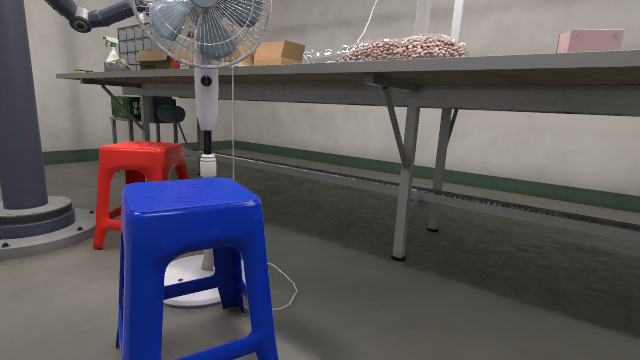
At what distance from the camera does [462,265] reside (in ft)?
4.675

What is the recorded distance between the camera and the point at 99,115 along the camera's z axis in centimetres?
332.7

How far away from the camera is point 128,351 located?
62.2 cm

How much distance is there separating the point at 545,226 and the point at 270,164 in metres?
1.667

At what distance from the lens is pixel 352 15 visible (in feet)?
11.291

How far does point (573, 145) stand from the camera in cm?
255.7

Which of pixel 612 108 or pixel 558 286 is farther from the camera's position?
pixel 558 286

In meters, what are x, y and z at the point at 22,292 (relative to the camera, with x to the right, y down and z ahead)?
(-0.941, 0.356, 1.078)

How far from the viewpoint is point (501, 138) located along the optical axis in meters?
2.827

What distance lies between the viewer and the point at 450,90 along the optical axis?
1.224 metres

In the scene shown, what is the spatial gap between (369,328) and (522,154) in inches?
94.61

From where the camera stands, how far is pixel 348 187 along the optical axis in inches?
107.91

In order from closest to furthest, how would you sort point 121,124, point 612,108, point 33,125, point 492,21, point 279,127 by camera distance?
point 612,108, point 33,125, point 492,21, point 121,124, point 279,127

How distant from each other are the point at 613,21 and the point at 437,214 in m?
1.956

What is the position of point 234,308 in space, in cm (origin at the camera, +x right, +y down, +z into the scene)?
(-26.3, 39.5, 104.9)

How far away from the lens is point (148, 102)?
2552mm

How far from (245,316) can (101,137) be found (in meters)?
3.165

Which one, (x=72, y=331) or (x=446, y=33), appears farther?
(x=446, y=33)

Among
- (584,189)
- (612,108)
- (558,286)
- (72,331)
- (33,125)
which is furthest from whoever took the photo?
(584,189)

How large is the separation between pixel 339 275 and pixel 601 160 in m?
2.354

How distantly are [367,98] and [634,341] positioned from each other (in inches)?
45.55

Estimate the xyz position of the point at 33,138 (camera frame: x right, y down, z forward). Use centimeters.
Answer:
(-119.5, -17.3, 142.2)

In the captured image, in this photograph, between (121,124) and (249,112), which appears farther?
(249,112)
